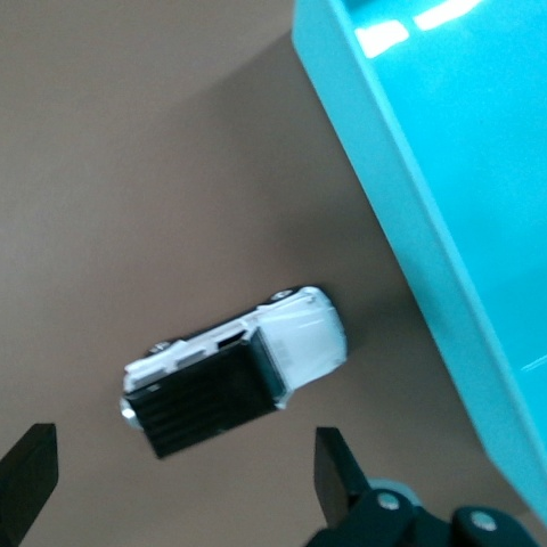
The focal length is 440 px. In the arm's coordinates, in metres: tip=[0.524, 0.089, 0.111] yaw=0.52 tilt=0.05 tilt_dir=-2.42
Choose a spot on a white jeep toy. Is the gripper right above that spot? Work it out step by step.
White jeep toy: pixel (239, 377)
Going straight down, the gripper lands at: (202, 375)
Offset right in the image ≈ 0.019 m
Offset up in the image ≈ -0.002 m
Image right, in the arm's axes = (cos(yaw), sin(yaw)) = (cos(0.52), sin(0.52)) = (0.868, 0.497)
Image up, in the arm's axes = (-sin(yaw), cos(yaw)) = (-0.497, 0.868)
Move = offset right · image right + offset up · image up = 0.019 · (0.868, 0.497) + (-0.002) · (-0.497, 0.868) = (0.017, 0.008) m
Target = tip + move = (0.524, 0.089) + (0.017, 0.008) = (0.541, 0.097) m
Distance to move = √(0.017² + 0.008²) = 0.019 m
Lined up (within 0.02 m)? 0.019 < 0.02, so yes
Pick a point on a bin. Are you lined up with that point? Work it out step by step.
Bin: pixel (445, 194)
Going straight down, the gripper lands at: (202, 375)
Offset right in the image ≈ 0.138 m
Offset up in the image ≈ 0.094 m
Image right, in the arm's axes = (cos(yaw), sin(yaw)) = (cos(0.52), sin(0.52)) = (0.868, 0.497)
Image up, in the arm's axes = (-sin(yaw), cos(yaw)) = (-0.497, 0.868)
Move = offset right · image right + offset up · image up = 0.138 · (0.868, 0.497) + 0.094 · (-0.497, 0.868) = (0.073, 0.150) m
Target = tip + move = (0.524, 0.089) + (0.073, 0.150) = (0.597, 0.239) m
Distance to move = √(0.073² + 0.150²) = 0.167 m
Lined up (within 0.02 m)? 0.167 ≥ 0.02, so no
